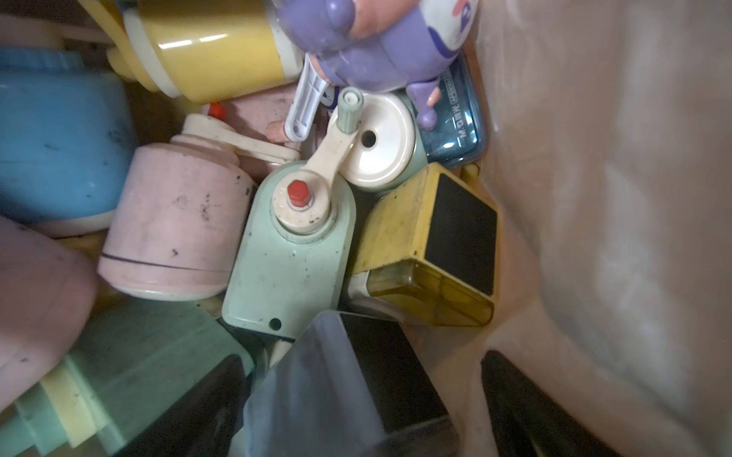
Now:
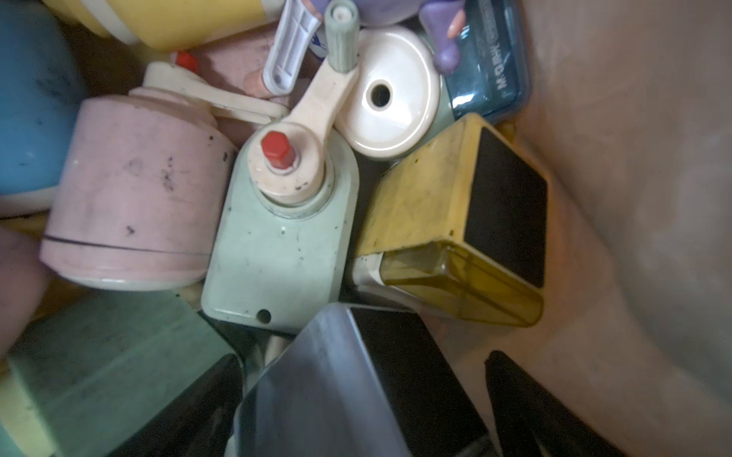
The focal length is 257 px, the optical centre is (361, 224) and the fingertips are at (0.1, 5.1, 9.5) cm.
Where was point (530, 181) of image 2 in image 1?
[482, 213]
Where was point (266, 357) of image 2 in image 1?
[272, 358]
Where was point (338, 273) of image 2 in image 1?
[337, 289]
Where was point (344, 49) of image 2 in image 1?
[350, 120]
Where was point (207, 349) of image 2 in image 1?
[226, 349]
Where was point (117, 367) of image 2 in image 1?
[153, 362]
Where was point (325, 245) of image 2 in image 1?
[327, 266]
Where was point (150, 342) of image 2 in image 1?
[179, 343]
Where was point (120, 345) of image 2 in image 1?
[154, 344]
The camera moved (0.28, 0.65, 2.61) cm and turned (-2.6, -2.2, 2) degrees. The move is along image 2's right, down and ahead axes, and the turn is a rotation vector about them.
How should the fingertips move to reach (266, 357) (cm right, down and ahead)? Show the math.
Match in image 1: (272, 358)
Lens distortion: small
Corrected for the turn = (272, 358) rotated by (2.6, 2.2, -2) degrees = (289, 345)
Shift in x = 289 − 266 = 23 px
Pixels from centre = 289 − 361 = -72 px
Depth = (focal length × move right − pixels from centre × move ahead) / shift = (257 × 0.28 − (-72) × 2.61) / 23 = (71.96 − (-187.92)) / 23 = 259.88 / 23 = 11.3 cm
Right of the camera ≈ -4.2 cm
Down from the camera ≈ 5.5 cm
From the fingertips = (right, down, depth) − fingertips = (-4.2, 5.5, 11.3) − (0.1, 5.1, 9.5) = (-4.3, 0.4, 1.8) cm
Between the fingers? maybe
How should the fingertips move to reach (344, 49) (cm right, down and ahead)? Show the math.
Match in image 1: (350, 120)
Lens distortion: small
Corrected for the turn = (350, 120) rotated by (2.6, 2.2, -2) degrees = (356, 107)
Shift in y = 107 − 49 = 58 px
Pixels from centre = 107 − 224 = -117 px
Depth = (focal length × move down − pixels from centre × move ahead) / shift = (257 × 0.65 − (-117) × 2.61) / 58 = (167.05 − (-305.37)) / 58 = 472.42 / 58 = 8.1 cm
Right of the camera ≈ -0.6 cm
Down from the camera ≈ -5.2 cm
From the fingertips = (right, down, depth) − fingertips = (-0.6, -5.2, 8.1) − (0.1, 5.1, 9.5) = (-0.7, -10.3, -1.4) cm
Between the fingers? no
